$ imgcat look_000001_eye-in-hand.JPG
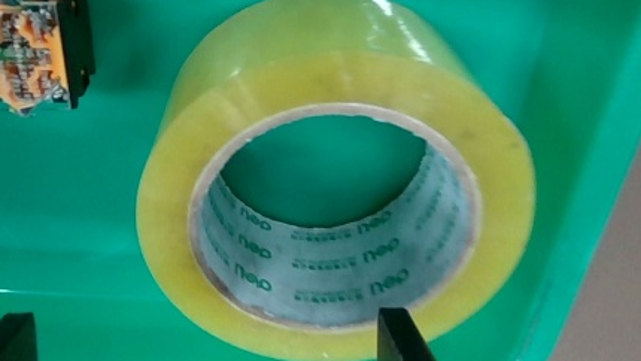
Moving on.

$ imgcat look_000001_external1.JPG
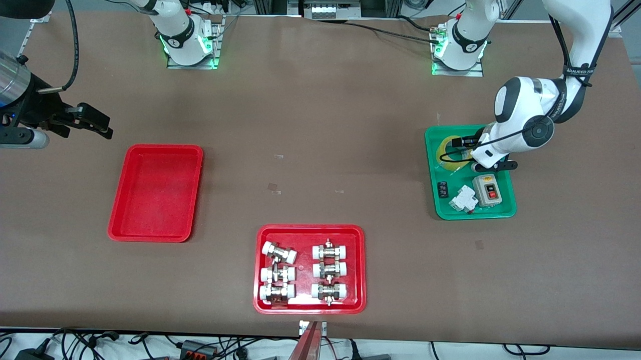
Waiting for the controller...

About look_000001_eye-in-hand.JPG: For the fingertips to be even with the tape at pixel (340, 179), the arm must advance 52 mm.
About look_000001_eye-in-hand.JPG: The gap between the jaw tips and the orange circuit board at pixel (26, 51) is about 92 mm.
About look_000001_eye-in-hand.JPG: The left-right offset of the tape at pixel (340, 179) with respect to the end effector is 45 mm right.
